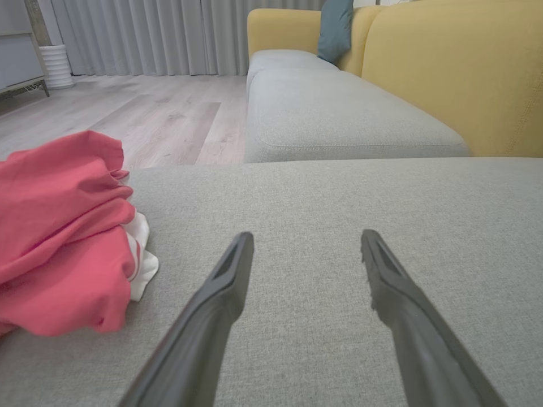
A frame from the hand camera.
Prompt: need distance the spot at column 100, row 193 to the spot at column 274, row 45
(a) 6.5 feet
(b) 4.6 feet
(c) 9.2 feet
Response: c

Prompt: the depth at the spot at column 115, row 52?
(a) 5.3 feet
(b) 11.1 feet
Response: b

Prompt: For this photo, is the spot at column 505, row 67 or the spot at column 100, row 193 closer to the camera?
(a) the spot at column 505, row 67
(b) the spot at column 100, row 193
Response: b

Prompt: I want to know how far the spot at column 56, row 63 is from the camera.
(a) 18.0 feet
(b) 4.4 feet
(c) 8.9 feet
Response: c

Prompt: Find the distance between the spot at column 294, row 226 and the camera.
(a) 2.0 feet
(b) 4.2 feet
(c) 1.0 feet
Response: c

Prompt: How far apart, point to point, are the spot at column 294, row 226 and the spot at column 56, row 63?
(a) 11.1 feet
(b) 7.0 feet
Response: a

